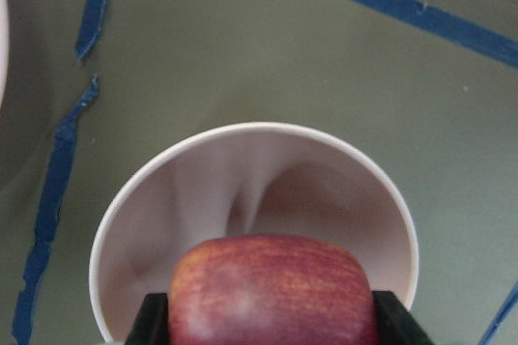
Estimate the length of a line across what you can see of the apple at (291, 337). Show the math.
Physical size ≈ 6.2 cm
Endpoints: (169, 337), (377, 337)
Apparent size = 377 − 169 = 208 px
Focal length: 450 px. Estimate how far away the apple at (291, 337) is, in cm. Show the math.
Distance from the camera = focal length × physical size ÷ apparent size = 450 × 6.2 ÷ 208 = 13.4 cm
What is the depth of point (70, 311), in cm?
22.4
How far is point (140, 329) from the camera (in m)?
0.125
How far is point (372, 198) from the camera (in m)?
0.214
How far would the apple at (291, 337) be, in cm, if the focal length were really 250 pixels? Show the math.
Distance from the camera = focal length × physical size ÷ apparent size = 250 × 6.2 ÷ 208 = 7.5 cm
